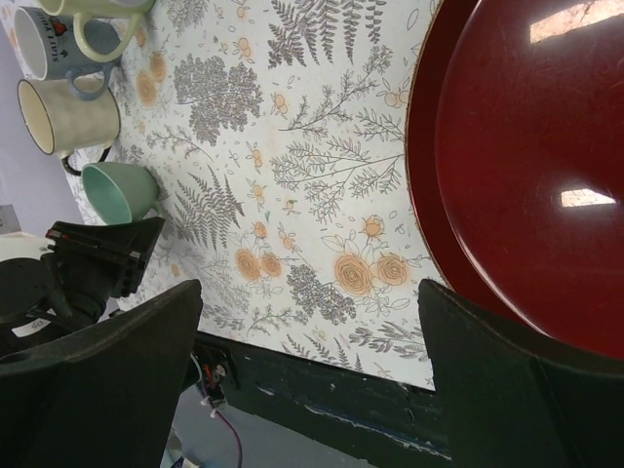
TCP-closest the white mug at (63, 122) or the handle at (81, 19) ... The handle.
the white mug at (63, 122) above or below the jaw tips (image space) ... Above.
